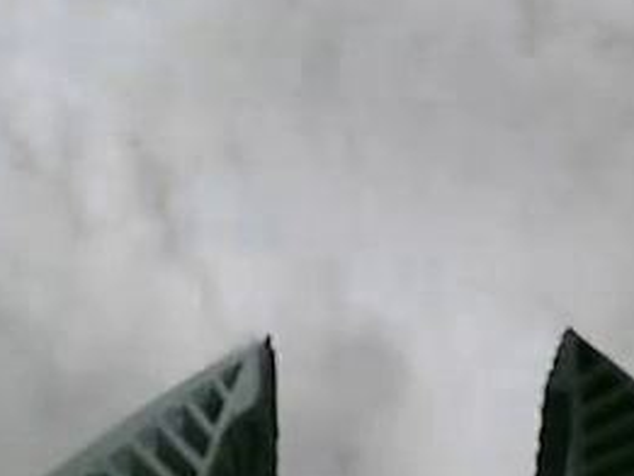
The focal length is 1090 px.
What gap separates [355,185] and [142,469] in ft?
0.27

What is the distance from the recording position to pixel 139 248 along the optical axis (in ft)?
0.61

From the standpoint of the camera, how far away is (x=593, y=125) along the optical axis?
0.17 metres

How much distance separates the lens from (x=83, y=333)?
0.605 ft

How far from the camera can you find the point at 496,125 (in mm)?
173

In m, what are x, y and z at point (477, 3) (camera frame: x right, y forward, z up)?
(0.026, 0.178, 0.039)

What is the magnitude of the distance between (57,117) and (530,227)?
0.09m

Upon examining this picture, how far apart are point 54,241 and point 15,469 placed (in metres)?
0.04

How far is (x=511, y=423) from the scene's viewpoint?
162 mm

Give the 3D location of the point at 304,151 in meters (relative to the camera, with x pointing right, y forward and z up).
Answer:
(-0.002, 0.181, 0.014)

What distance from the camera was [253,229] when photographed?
18.0 centimetres

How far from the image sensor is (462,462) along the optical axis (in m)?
0.16

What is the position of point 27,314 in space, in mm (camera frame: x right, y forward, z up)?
(-49, 188, -13)

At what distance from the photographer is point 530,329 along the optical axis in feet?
0.54

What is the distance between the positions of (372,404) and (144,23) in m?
0.08

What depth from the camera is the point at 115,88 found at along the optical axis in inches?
7.62

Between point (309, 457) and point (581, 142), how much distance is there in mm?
64

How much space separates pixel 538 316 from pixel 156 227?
6.5cm
